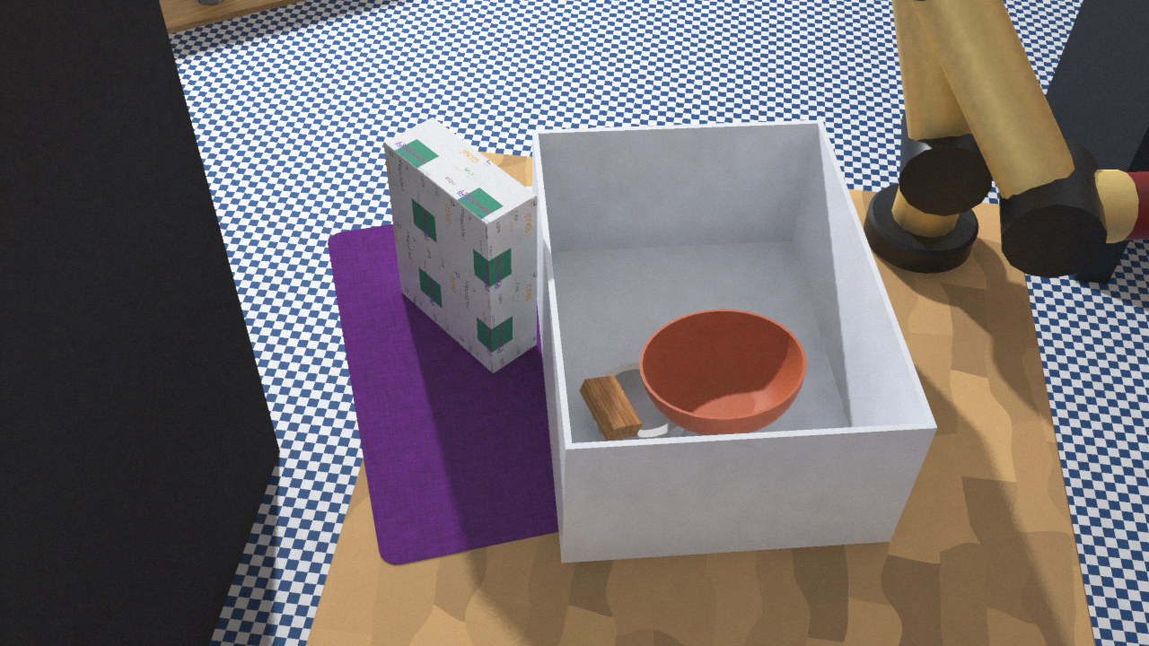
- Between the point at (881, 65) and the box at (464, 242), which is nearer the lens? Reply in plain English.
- The box at (464, 242) is closer to the camera.
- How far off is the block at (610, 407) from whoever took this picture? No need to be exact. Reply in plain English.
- The depth is 1.10m.
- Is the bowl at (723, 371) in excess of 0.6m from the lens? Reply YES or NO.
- YES
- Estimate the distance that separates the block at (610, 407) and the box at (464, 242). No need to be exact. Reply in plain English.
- roughly 0.21m
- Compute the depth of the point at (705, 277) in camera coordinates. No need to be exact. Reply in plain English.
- That's 1.29m.
